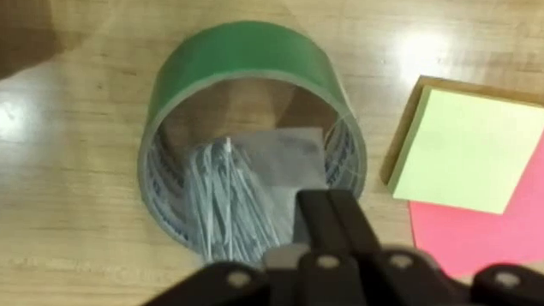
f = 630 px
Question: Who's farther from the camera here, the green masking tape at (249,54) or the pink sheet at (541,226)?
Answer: The pink sheet

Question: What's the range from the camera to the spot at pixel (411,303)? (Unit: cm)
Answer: 11.3 cm

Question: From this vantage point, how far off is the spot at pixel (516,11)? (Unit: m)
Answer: 0.252 m

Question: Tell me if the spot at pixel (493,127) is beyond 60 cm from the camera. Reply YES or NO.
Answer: NO

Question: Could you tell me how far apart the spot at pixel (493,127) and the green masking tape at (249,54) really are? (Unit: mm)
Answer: 110 mm

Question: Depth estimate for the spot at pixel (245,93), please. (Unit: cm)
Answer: 26.0 cm

